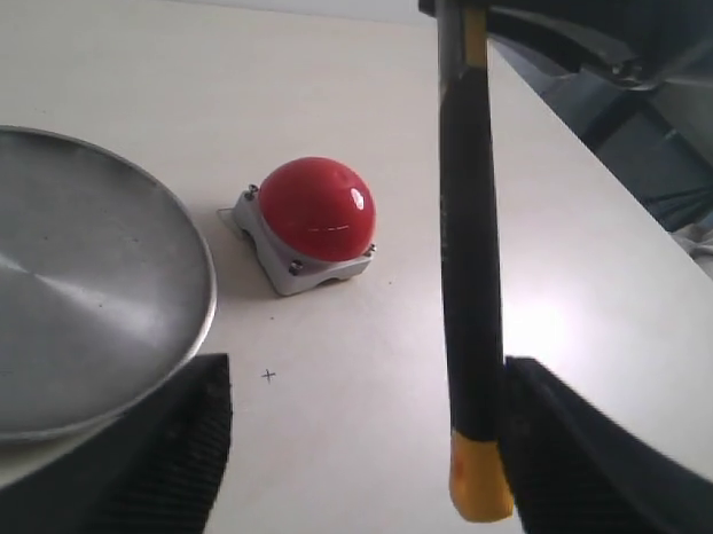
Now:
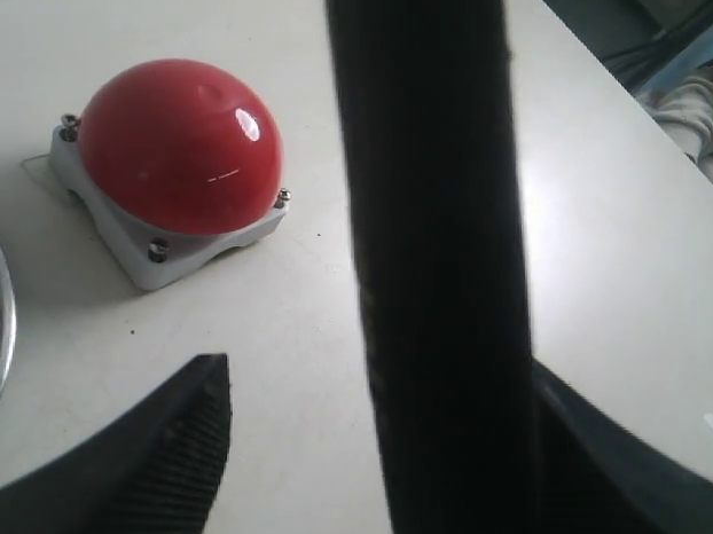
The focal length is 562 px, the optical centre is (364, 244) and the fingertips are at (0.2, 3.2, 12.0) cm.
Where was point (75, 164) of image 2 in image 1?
[251, 211]
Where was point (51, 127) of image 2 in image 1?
[240, 191]
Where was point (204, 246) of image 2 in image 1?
[321, 271]
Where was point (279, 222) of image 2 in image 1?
[366, 267]
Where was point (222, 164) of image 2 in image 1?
[340, 219]
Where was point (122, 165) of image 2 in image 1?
[283, 212]
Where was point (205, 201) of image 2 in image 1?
[327, 241]
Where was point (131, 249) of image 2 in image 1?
[278, 265]
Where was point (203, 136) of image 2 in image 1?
[331, 201]
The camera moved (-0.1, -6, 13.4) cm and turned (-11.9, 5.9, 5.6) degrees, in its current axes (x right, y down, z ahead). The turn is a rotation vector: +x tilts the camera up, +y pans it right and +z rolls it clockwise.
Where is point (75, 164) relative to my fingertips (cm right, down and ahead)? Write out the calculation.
Match in image 1: (251, 211)
Lens distortion: small
With the camera's turn undone = (251, 211) rotated by (11.9, -5.9, -5.6) degrees = (176, 103)
Shift in x = 176 − 75 = 101 px
Pixels from centre = 176 − 364 = -188 px
Depth = (focal length × move right − pixels from centre × move ahead) / shift = (562 × (-0.1) − (-188) × 13.4) / 101 = (-56.2 − (-2519.2)) / 101 = 2463 / 101 = 24.4 cm
Right of the camera ≈ -12.4 cm
Down from the camera ≈ -3.4 cm
Offset = (right, down, depth) − fingertips = (-12.4, -3.4, 24.4) − (0.2, 3.2, 12.0) = (-12.6, -6.6, 12.4) cm
Would the fingertips close on that exact spot? no
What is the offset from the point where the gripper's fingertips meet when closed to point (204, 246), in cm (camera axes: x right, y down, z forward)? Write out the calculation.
Match in image 1: (321, 271)
Lens distortion: small
With the camera's turn undone = (321, 271) rotated by (11.9, -5.9, -5.6) degrees = (258, 160)
Shift in y = 160 − 246 = -86 px
Pixels from centre = 160 − 244 = -84 px
Depth = (focal length × move down − pixels from centre × move ahead) / shift = (562 × (-6) − (-84) × 13.4) / (-86) = (-3372 − (-1125.6)) / (-86) = -2246.4 / (-86) = 26.1 cm
Right of the camera = (x − centre x) × depth / focal length = (204 − 364) × 26.1 / 562 = -7.4 cm
Down from the camera = (y − centre y) × depth / focal length = (246 − 244) × 26.1 / 562 = 0.1 cm
Offset = (right, down, depth) − fingertips = (-7.4, 0.1, 26.1) − (0.2, 3.2, 12.0) = (-7.6, -3.1, 14.1) cm
Would the fingertips close on that exact spot? no
